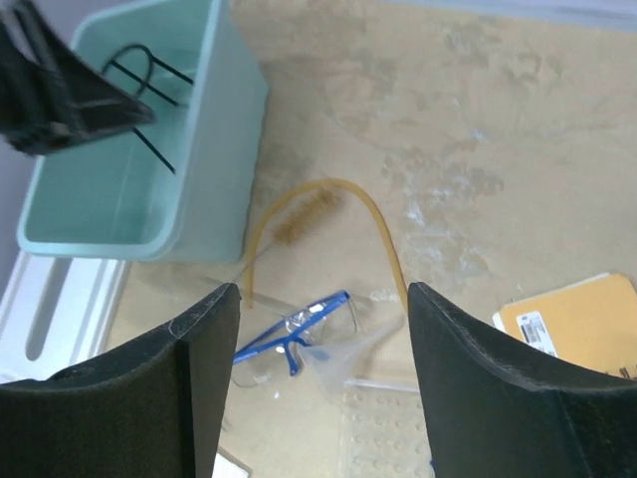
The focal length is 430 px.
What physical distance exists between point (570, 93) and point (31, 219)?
0.563 metres

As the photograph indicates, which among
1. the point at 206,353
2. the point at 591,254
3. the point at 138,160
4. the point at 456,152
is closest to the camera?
the point at 206,353

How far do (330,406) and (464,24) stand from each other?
1.422 ft

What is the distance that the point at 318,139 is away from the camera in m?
0.512

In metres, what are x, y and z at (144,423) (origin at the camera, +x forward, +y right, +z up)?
(0.071, -0.029, -0.031)

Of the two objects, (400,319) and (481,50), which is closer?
(400,319)

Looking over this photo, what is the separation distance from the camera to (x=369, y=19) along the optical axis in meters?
0.531

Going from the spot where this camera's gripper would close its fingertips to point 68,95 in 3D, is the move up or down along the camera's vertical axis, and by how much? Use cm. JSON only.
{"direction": "up", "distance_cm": 12.3}

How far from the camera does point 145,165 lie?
59.3 centimetres

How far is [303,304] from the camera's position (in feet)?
1.519

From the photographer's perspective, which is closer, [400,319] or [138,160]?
[400,319]

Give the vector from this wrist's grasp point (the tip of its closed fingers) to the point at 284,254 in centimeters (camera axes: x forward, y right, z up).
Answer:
(33.9, -4.0, 0.0)

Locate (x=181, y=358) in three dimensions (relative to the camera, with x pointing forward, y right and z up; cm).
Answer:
(8.9, -2.8, -2.4)

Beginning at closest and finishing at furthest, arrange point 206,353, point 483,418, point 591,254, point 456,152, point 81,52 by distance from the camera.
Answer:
point 483,418 → point 206,353 → point 591,254 → point 456,152 → point 81,52

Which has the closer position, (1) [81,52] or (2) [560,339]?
(2) [560,339]

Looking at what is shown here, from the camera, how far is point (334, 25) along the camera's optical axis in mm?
550

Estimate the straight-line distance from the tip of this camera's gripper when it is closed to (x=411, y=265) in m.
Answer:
0.293

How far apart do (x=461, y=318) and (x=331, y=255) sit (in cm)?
36.0

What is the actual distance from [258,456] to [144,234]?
0.316 meters

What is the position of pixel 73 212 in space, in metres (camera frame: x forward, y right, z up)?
(0.504, -0.284, 0.030)

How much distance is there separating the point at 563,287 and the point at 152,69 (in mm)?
525

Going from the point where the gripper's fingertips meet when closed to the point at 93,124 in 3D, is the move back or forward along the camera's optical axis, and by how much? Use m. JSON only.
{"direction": "forward", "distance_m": 0.188}

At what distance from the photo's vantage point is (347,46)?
0.533 meters

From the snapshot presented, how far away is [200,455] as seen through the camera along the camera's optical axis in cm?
10.1

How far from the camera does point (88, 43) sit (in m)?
0.513

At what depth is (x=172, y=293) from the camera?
1.762 ft

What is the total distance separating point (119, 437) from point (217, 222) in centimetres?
40.1
